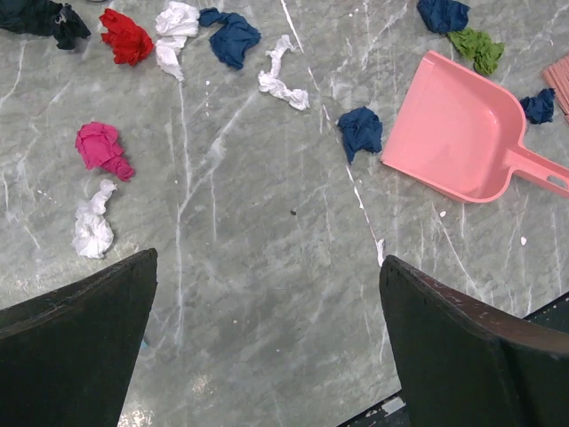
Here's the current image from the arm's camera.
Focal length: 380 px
[INFO] nearer of the white wad at [92, 232] and the point at [475, 342]: The point at [475, 342].
[INFO] nearer of the magenta wad at [100, 147] and the point at [434, 39]: The magenta wad at [100, 147].
[INFO] more distant of the point at [205, 63] / the point at [20, 399]: The point at [205, 63].
[INFO] the point at [180, 62] distance from lens: 0.338 metres.
[INFO] true distance the point at [434, 39] to the magenta wad at [100, 147]: 0.365 metres.
